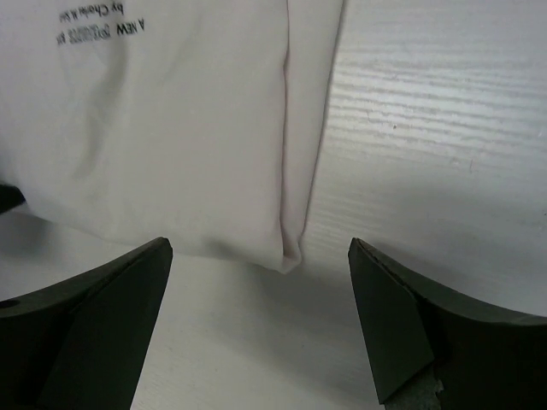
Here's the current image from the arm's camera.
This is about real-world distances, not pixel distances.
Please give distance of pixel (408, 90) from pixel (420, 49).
1.9 cm
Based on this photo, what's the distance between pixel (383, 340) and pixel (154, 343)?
19.1 cm
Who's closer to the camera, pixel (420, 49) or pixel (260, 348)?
pixel (420, 49)
